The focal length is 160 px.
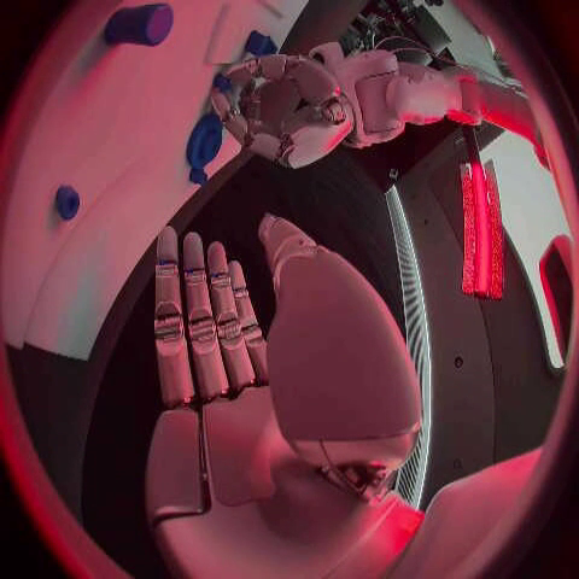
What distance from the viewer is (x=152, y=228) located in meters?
0.153

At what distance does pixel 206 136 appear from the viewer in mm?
144

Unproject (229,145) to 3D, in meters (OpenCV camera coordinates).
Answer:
(-0.098, -0.204, 0.235)

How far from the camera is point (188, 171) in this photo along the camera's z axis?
16.9cm

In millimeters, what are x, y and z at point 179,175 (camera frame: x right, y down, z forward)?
(-128, -110, 154)

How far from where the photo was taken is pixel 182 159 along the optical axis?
0.143m

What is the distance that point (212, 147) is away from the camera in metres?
0.161

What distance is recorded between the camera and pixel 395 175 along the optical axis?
7.513 feet

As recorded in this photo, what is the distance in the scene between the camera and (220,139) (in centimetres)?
16.5

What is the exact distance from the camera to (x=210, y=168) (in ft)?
0.726

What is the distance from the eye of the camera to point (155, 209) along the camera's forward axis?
0.141 metres
